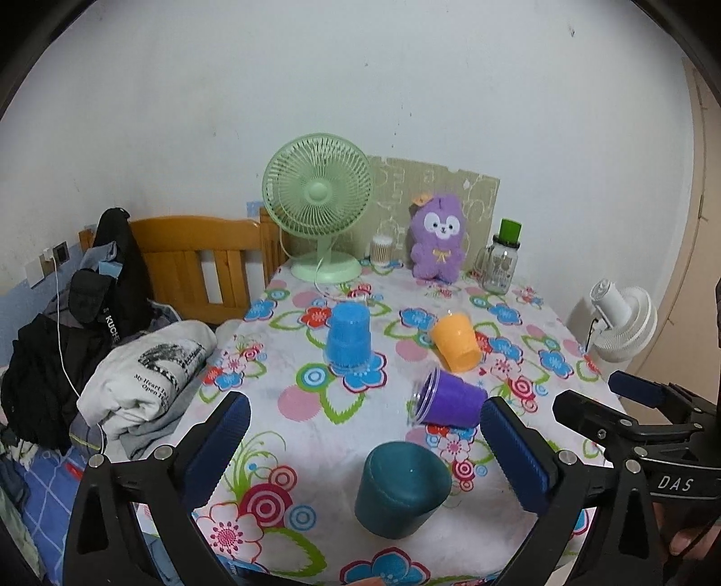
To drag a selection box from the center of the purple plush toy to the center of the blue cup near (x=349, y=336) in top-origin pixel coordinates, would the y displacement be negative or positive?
positive
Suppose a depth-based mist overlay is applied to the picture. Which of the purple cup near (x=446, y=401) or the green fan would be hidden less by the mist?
the purple cup
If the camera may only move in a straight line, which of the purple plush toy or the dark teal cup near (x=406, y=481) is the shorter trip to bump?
the dark teal cup
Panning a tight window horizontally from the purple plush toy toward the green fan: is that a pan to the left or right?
left
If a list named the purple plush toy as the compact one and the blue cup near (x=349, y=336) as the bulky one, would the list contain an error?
yes
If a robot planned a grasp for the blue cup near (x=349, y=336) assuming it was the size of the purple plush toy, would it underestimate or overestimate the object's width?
overestimate
